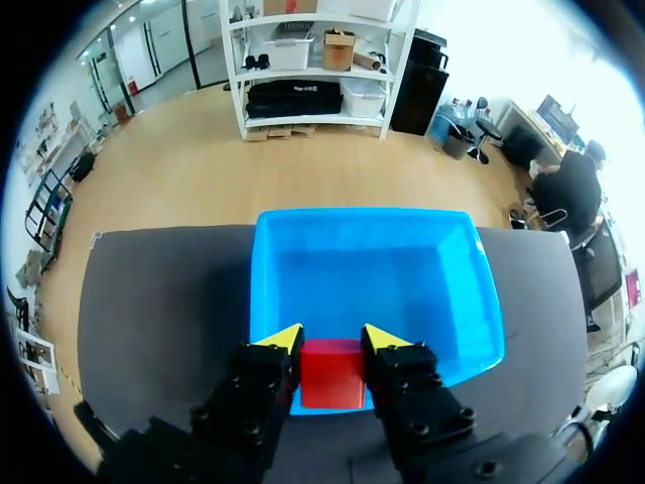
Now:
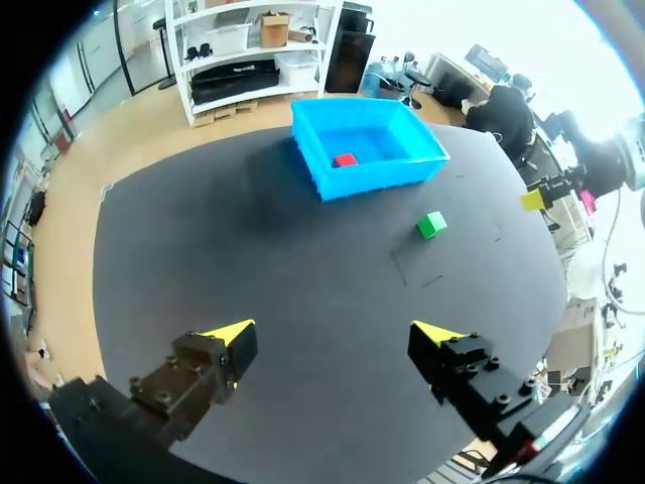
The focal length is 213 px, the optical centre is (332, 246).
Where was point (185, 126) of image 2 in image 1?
[238, 138]
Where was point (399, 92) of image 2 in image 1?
[468, 143]
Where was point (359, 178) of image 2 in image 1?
hidden
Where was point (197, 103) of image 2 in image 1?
[251, 116]
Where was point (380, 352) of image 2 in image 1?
out of view
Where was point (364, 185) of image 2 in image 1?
hidden
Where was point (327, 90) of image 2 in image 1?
[392, 127]
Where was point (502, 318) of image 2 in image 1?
out of view
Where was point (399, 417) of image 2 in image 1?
out of view
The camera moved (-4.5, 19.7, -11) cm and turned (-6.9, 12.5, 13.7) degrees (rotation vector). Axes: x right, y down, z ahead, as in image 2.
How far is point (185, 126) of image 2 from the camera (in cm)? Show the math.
Same point in image 1: (238, 138)
Lens distortion: too large to triangulate
Depth by eye ≈ 119.8 cm
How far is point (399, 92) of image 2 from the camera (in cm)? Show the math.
Same point in image 1: (468, 143)
Lens distortion: too large to triangulate
Depth by eye ≈ 151.4 cm
